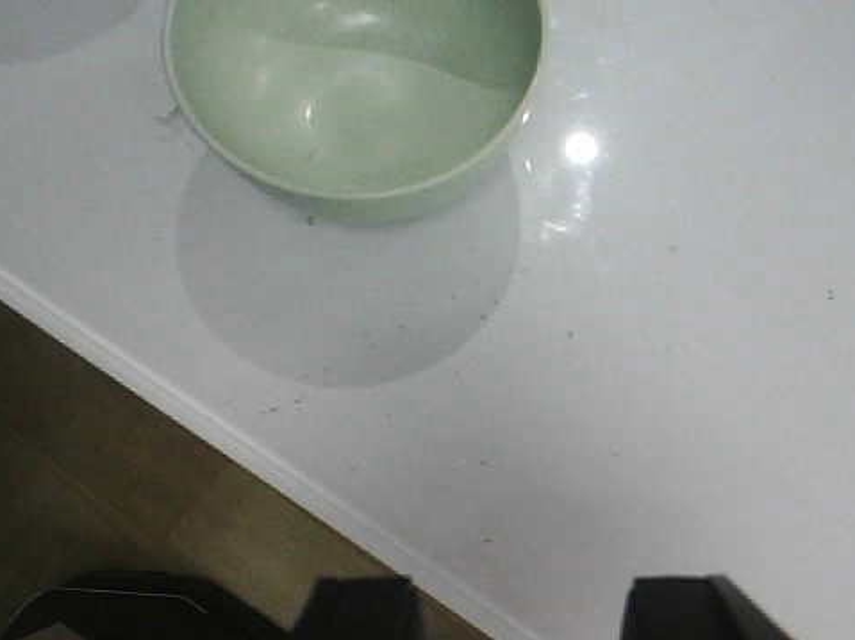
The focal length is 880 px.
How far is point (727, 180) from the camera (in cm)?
36.5
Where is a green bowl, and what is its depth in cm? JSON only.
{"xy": [368, 107], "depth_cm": 37.0}
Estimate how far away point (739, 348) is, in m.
0.344
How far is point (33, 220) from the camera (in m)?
0.353
